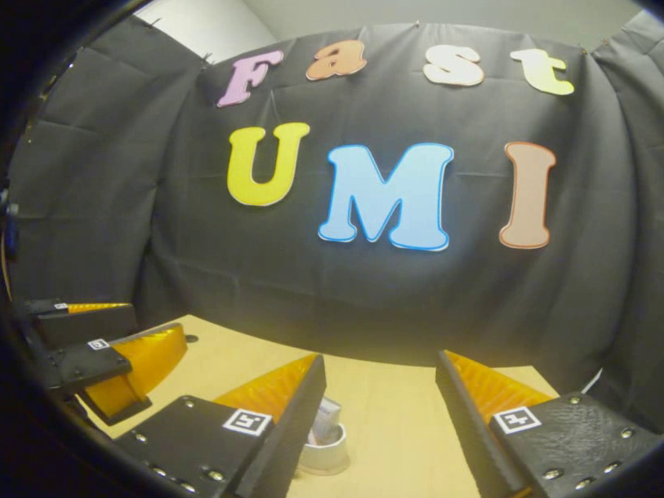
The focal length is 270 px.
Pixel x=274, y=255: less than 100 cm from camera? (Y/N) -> Y.
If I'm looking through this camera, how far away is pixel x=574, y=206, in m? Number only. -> 0.455
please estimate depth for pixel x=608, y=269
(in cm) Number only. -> 40.4
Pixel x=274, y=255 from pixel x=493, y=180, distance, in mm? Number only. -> 688
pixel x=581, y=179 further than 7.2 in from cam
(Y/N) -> Y.
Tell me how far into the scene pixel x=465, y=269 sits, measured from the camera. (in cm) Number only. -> 58.0
